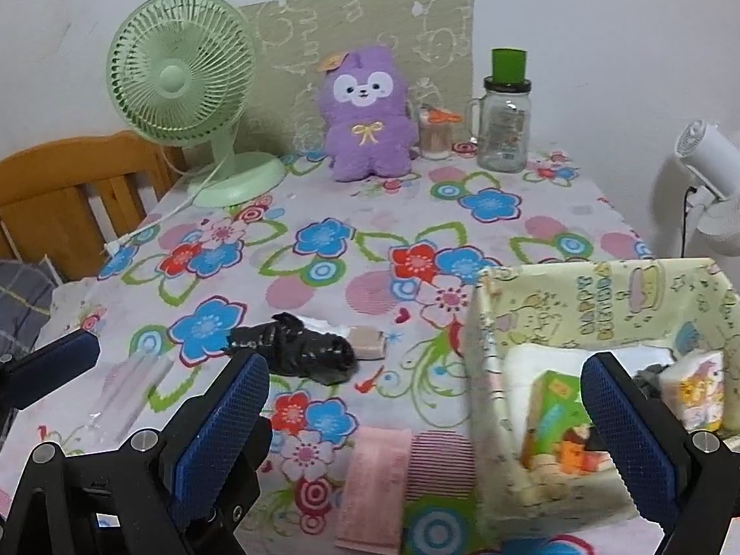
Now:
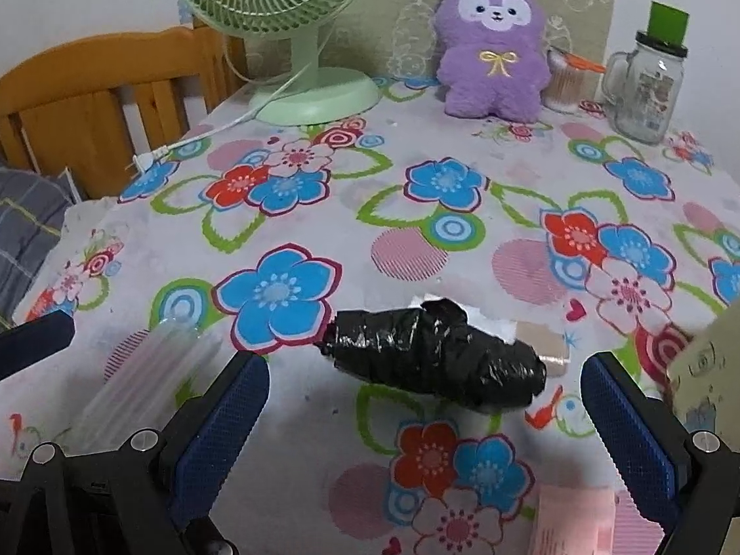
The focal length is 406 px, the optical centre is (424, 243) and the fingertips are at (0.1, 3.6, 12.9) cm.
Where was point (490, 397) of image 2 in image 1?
[311, 367]
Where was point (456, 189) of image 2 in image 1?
[329, 242]
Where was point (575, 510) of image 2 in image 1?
[380, 442]
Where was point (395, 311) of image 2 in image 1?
[262, 325]
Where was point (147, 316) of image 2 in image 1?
[126, 352]
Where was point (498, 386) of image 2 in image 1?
[313, 359]
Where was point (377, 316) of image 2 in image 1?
[253, 329]
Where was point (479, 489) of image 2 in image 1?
[321, 431]
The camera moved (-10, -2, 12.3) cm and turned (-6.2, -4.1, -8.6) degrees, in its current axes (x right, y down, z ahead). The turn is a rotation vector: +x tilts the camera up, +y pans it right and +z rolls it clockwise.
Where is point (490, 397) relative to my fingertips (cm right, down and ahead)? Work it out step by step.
Match in image 1: (311, 367)
Lens distortion: too large to triangulate
Estimated depth: about 16.5 cm
Right of the camera: about 2.9 cm
Down from the camera: about 6.7 cm
From the fingertips = (right, down, depth) - fingertips = (2.9, 6.7, 16.5) - (0.1, 3.6, 12.9) = (2.8, 3.1, 3.6) cm
Would closing now pinch that exact spot? no
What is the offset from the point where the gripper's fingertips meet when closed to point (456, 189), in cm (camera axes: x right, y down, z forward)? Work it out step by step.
Match in image 1: (329, 242)
Lens distortion: small
Corrected for the turn = (329, 242) rotated by (6.2, 4.1, 8.6) degrees = (363, 186)
Shift in x = 363 - 456 = -93 px
Pixels from centre = 363 - 424 = -61 px
Depth = (focal length * move right - pixels from centre * move ahead) / shift = (406 * (-10) - (-61) * 12.3) / (-93) = (-4060 - (-750.3)) / (-93) = -3309.7 / (-93) = 35.6 cm
Right of the camera = (x - centre x) * depth / focal length = (456 - 424) * 35.6 / 406 = 2.8 cm
Down from the camera = (y - centre y) * depth / focal length = (189 - 243) * 35.6 / 406 = -4.7 cm
From the fingertips = (right, down, depth) - fingertips = (2.8, -4.7, 35.6) - (0.1, 3.6, 12.9) = (2.7, -8.3, 22.7) cm
Would closing now pinch that exact spot? no
